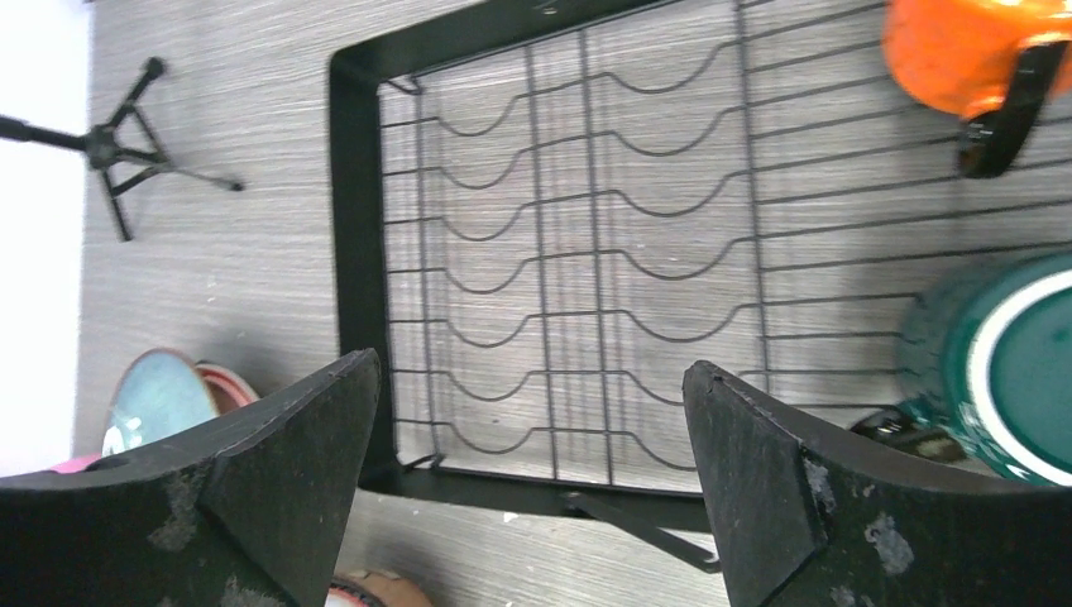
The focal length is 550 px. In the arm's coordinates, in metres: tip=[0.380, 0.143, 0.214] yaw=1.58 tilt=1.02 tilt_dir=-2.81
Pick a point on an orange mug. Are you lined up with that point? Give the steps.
Orange mug: pixel (972, 51)
Going straight down, the gripper lands at: (677, 353)
Gap right in the picture ≈ 0.125 m
Gap up in the picture ≈ 0.114 m
Picture right, in the arm's axes = (cos(yaw), sin(yaw)) = (cos(1.58), sin(1.58)) = (-0.009, 1.000)
Picture up, in the arm's axes = (-sin(yaw), cos(yaw)) = (-1.000, -0.009)
Move = gap right × picture right + gap up × picture up = 0.125 × (-0.009, 1.000) + 0.114 × (-1.000, -0.009) = (-0.115, 0.124) m
Target = tip + move = (0.380, 0.143) + (-0.115, 0.124) = (0.265, 0.267) m
Length of the move = √((-0.115)² + 0.124²) = 0.169 m
Lined up (within 0.02 m)? 0.169 ≥ 0.02, so no
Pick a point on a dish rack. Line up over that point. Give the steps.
Dish rack: pixel (649, 189)
Going straight down, the gripper lands at: (677, 353)
Gap right in the picture ≈ -0.013 m
Gap up in the picture ≈ 0.093 m
Picture right, in the arm's axes = (cos(yaw), sin(yaw)) = (cos(1.58), sin(1.58)) = (-0.009, 1.000)
Picture up, in the arm's axes = (-sin(yaw), cos(yaw)) = (-1.000, -0.009)
Move = gap right × picture right + gap up × picture up = -0.013 × (-0.009, 1.000) + 0.093 × (-1.000, -0.009) = (-0.093, -0.014) m
Target = tip + move = (0.380, 0.143) + (-0.093, -0.014) = (0.287, 0.129) m
Length of the move = √((-0.093)² + (-0.014)²) = 0.094 m
Lined up before the move (within 0.02 m)? 0.094 ≥ 0.02, so no
